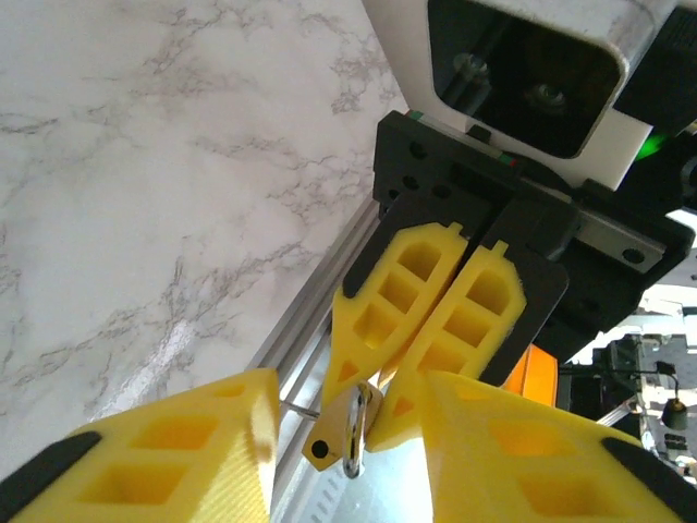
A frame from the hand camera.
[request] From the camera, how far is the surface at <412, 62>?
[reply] The distance from the camera to the surface at <412, 62> is 24.7 in.
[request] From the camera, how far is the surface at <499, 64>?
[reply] The distance from the camera to the surface at <499, 64> is 3.5 in.
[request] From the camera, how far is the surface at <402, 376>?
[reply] The distance from the camera to the surface at <402, 376> is 4.5 in.
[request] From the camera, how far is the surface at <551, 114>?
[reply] The distance from the camera to the surface at <551, 114> is 3.7 in.
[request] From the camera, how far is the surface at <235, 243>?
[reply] The distance from the camera to the surface at <235, 243> is 13.4 in.
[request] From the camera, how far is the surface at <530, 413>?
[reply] The distance from the camera to the surface at <530, 413> is 2.8 in.
